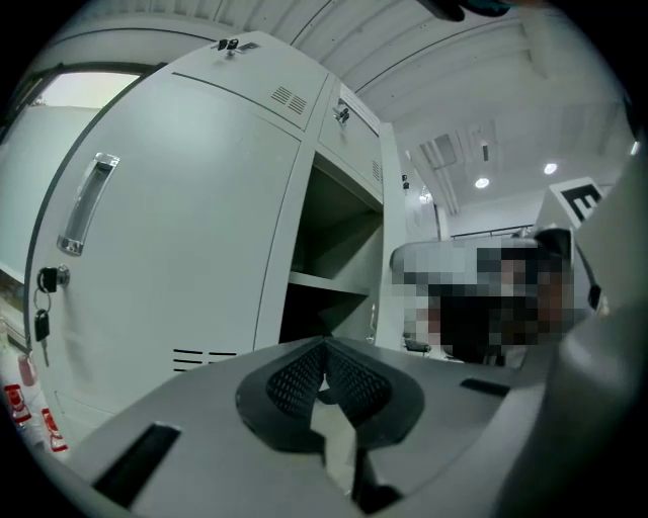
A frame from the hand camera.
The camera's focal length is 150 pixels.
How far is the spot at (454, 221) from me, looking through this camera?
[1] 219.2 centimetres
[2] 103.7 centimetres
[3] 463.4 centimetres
[3]
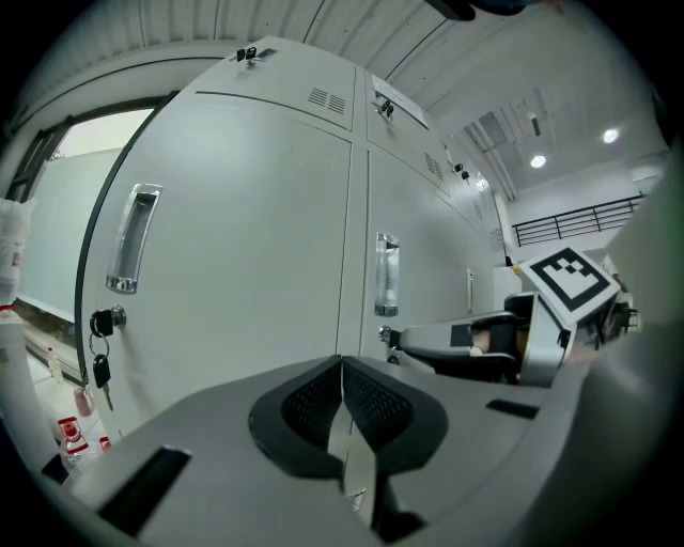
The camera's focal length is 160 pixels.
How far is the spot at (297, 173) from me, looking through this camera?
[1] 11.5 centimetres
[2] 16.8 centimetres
[2]
